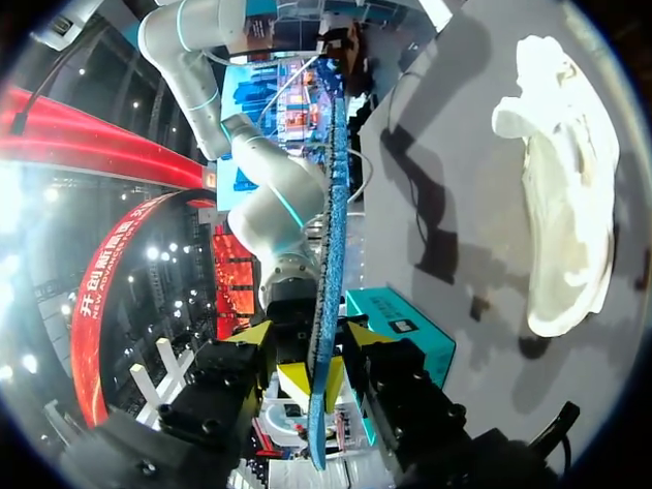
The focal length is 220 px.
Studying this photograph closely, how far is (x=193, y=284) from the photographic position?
5.937 m

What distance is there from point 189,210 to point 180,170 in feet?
5.159

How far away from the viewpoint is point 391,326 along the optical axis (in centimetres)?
43.2

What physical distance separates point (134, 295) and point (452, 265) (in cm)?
573.2

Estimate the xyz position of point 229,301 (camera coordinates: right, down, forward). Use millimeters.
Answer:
(-3266, 1944, 6788)

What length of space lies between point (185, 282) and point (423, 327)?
686.8cm

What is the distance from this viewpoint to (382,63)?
6.402ft

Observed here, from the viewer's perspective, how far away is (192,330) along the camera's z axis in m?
5.615

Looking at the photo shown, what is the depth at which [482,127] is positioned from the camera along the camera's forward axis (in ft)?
0.777

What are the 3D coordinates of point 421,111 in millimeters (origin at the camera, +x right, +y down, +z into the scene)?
(217, -301, 394)

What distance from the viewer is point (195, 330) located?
5765 mm

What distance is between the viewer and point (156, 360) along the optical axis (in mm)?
3802

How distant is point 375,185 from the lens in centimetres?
75.8

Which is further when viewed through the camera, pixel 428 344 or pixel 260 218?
pixel 428 344

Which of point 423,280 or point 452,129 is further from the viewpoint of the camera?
point 423,280

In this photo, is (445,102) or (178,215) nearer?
(445,102)

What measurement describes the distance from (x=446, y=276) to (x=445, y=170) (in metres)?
0.205

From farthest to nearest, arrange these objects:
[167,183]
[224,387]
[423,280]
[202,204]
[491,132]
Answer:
[202,204]
[167,183]
[423,280]
[491,132]
[224,387]

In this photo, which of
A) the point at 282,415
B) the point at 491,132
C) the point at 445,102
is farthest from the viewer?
the point at 282,415

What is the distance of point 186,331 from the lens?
5.314 meters

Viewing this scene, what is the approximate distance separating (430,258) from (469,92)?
34.7cm

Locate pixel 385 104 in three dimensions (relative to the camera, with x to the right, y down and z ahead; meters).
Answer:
(0.191, -0.437, 0.568)

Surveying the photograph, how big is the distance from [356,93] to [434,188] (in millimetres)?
3535
